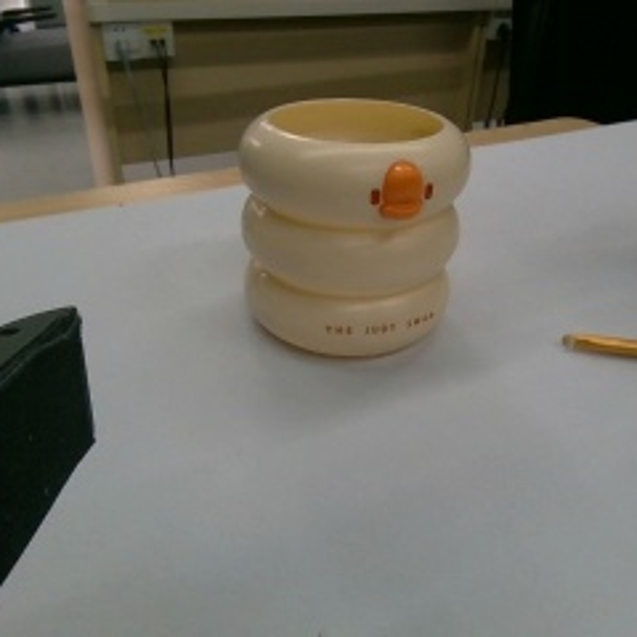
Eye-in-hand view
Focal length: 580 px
For a 4 cm opening, is the cup at (354,226) narrow enough?
No

Report the depth value at the cup at (354,226). In centimeters, please.
Roughly 23.1 cm

At what distance from the camera does the brush at (611,349) appear? In centimeters, please.
Roughly 27.1 cm

